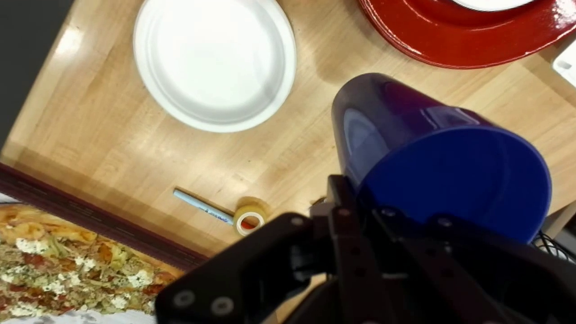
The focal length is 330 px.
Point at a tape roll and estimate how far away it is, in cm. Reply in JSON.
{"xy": [249, 212], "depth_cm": 43.0}
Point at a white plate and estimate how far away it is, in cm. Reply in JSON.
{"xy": [214, 45], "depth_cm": 31.9}
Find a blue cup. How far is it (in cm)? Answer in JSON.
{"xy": [433, 162], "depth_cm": 19.7}
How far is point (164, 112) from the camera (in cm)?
36.6
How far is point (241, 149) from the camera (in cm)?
39.3
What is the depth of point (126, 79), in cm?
34.5
